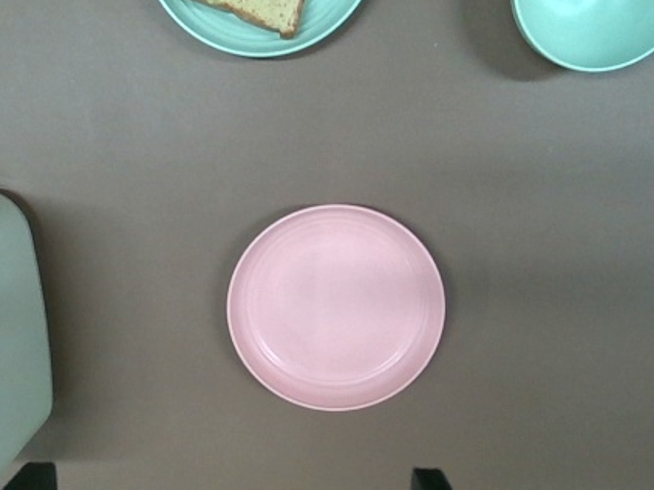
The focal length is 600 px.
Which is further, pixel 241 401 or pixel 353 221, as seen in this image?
pixel 241 401

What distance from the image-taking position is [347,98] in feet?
1.76

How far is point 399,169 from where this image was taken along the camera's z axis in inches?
21.68

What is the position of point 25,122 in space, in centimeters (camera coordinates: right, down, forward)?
(-27.6, -11.2, 53.0)

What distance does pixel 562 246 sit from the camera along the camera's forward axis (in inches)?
22.39

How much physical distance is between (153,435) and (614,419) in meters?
0.46

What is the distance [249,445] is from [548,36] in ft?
1.52

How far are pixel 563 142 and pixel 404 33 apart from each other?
0.557ft

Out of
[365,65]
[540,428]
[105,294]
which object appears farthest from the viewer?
[540,428]

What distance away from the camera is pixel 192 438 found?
59.9cm

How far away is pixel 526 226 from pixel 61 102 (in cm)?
43.7

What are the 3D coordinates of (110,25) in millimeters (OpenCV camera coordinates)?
(-189, -192, 516)

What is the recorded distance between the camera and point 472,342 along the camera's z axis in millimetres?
586

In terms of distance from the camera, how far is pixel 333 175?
550 millimetres

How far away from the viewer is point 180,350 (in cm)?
58.0

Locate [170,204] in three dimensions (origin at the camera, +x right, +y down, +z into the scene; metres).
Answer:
(-0.146, -0.037, 0.550)

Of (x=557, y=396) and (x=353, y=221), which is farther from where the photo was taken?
(x=557, y=396)

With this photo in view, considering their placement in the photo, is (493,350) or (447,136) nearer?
(447,136)

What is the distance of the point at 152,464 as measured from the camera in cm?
60.4

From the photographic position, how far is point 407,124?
54.2 centimetres

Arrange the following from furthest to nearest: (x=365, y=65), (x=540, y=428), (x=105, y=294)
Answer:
1. (x=540, y=428)
2. (x=105, y=294)
3. (x=365, y=65)

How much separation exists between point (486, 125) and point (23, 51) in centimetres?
41.5

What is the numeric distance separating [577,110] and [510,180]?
7.9 cm
